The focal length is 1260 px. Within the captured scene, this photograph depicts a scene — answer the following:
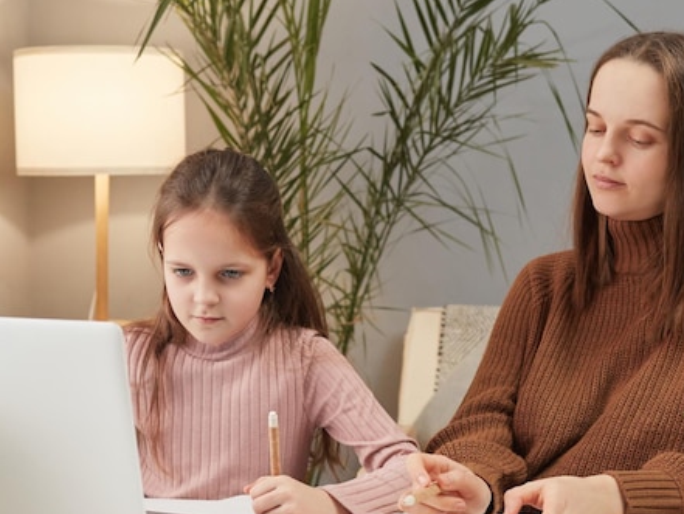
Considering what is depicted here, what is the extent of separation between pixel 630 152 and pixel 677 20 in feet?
5.11

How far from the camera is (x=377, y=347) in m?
3.37

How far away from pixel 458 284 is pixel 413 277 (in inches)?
4.9

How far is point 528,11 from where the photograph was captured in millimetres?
3024

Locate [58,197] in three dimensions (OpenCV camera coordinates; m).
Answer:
(-0.81, -0.17, 3.64)

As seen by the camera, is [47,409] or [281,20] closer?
[47,409]

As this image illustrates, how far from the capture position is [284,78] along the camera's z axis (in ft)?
10.2

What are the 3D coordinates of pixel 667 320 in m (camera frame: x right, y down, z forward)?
(0.42, 0.08, 1.63)

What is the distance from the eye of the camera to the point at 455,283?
3.29 meters

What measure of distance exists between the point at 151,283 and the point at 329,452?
166 cm

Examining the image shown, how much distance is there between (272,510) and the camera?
4.75ft

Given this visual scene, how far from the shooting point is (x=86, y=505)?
118 centimetres

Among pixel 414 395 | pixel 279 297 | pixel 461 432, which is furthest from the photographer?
pixel 414 395

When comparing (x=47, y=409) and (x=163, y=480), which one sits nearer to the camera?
(x=47, y=409)

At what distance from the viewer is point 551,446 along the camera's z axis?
5.46ft

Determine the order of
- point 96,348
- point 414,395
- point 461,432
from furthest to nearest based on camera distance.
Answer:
point 414,395 → point 461,432 → point 96,348

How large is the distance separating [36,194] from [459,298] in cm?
127

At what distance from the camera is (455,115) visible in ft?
10.6

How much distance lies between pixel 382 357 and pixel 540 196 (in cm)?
60

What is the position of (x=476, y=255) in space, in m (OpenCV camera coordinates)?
(0.35, 0.00, 3.27)

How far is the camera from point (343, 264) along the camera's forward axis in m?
3.34

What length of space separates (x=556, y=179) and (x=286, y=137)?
72 cm
